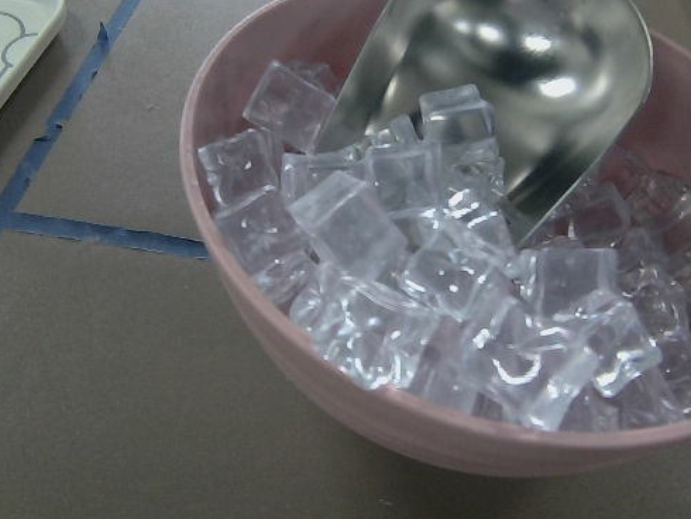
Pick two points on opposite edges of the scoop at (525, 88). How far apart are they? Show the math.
True span: about 9.7 cm
Endpoints: (378, 19), (619, 132)
Apparent span = sqrt((619 - 378)^2 + (132 - 19)^2) = 266 px
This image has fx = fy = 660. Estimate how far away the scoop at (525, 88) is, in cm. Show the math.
Depth = focal length * true span / apparent span = 660 * 9.7 / 266 = 24.1 cm
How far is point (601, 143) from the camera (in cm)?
22.9
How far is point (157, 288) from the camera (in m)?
0.275
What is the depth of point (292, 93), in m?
0.246
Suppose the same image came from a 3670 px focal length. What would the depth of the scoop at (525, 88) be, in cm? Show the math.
Depth = focal length * true span / apparent span = 3670 * 9.7 / 266 = 133.8 cm
